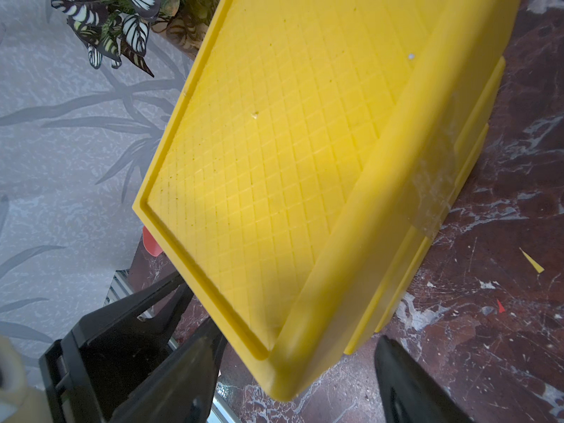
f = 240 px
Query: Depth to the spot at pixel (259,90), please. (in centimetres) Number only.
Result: 14.6
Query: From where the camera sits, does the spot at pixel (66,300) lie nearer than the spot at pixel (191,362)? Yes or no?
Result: no
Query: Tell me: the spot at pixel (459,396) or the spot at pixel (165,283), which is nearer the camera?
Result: spot at pixel (165,283)
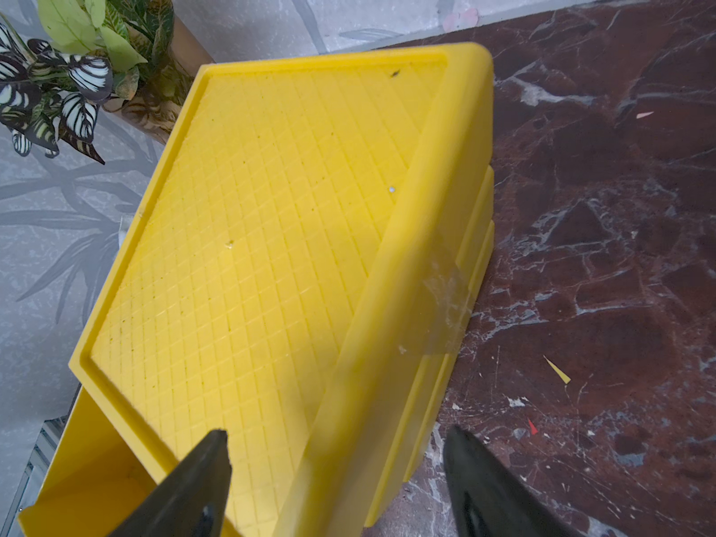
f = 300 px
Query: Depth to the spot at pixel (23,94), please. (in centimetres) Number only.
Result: 30.2
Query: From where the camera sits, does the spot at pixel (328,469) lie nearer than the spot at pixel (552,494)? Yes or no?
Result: yes
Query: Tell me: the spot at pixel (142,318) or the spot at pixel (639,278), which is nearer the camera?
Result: spot at pixel (142,318)
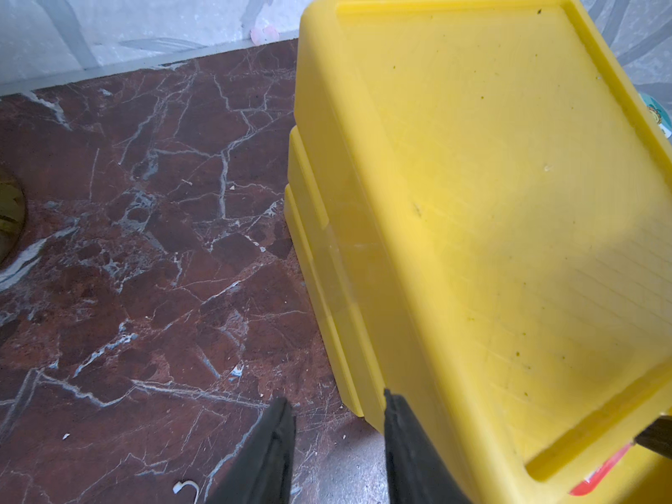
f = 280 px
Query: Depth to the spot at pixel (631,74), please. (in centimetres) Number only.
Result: 52.5
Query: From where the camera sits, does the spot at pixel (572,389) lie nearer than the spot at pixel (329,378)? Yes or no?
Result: yes
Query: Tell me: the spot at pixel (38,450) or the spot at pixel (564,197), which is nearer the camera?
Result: spot at pixel (564,197)
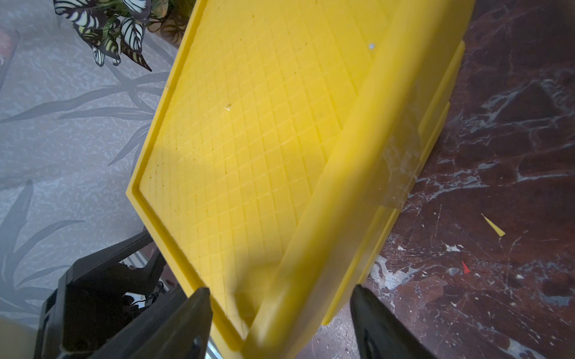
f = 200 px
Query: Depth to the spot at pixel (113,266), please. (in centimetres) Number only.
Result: 17.1
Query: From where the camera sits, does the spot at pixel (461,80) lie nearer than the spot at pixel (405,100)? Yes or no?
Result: no
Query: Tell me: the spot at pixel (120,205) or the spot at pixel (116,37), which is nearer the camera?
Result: spot at pixel (116,37)
